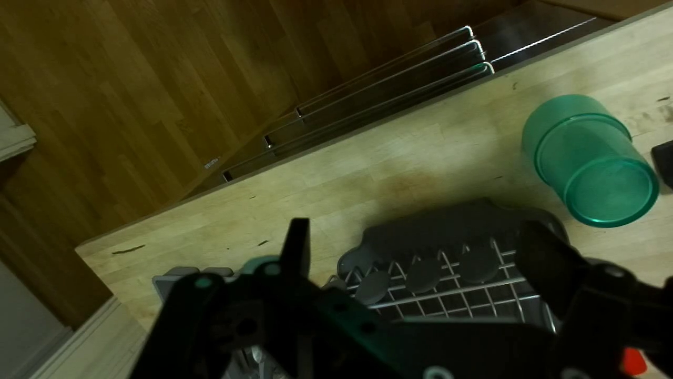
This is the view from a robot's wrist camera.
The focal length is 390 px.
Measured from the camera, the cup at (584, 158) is 319 mm away.
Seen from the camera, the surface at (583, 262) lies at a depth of 125 mm.
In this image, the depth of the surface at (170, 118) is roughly 1652 mm.
